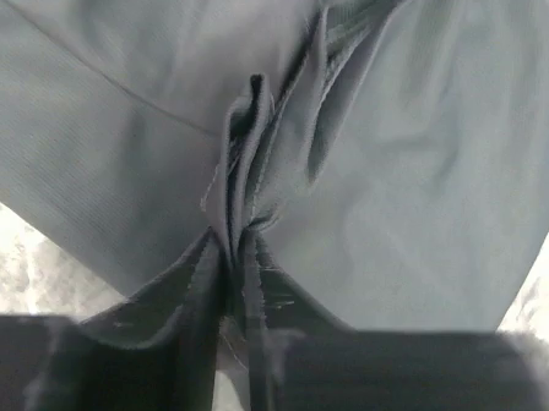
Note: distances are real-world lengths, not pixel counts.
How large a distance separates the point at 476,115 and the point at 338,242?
97 millimetres

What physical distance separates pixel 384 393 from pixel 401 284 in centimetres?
21.5

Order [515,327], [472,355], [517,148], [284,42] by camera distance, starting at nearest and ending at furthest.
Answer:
[472,355] → [284,42] → [517,148] → [515,327]

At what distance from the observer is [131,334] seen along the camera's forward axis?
0.070 m

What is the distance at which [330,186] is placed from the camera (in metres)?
0.215

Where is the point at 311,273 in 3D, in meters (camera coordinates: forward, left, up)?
(0.216, -0.016, -0.030)

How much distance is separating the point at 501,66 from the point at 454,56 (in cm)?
3.2

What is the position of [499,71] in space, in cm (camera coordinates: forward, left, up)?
(24.3, -11.4, 6.8)

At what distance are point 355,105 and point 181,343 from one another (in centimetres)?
16.6

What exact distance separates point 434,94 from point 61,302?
0.186 m

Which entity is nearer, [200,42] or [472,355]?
[472,355]

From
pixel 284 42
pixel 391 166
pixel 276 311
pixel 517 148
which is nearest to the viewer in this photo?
pixel 276 311

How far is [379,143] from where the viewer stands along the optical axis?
221 mm

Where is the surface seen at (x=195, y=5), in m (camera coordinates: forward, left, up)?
(0.187, 0.032, 0.080)

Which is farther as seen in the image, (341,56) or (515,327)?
(515,327)

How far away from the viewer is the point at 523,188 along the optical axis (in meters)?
0.263

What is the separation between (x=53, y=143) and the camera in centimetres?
17.3

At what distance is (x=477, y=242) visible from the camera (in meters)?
0.255

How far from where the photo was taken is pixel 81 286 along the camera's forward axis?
0.183 meters

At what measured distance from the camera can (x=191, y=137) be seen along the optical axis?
0.192m

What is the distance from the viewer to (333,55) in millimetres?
197

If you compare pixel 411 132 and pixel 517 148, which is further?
pixel 517 148

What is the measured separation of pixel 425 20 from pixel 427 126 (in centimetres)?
4.9
